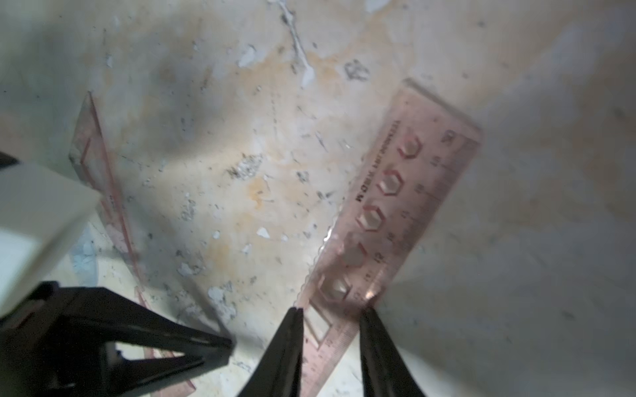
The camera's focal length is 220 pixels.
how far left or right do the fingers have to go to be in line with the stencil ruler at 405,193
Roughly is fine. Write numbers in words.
Right three centimetres.
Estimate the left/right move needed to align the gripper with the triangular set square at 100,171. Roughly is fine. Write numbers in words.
Left seventeen centimetres.
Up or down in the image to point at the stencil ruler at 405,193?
Up.
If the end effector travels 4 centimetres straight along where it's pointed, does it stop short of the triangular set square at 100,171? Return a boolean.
True
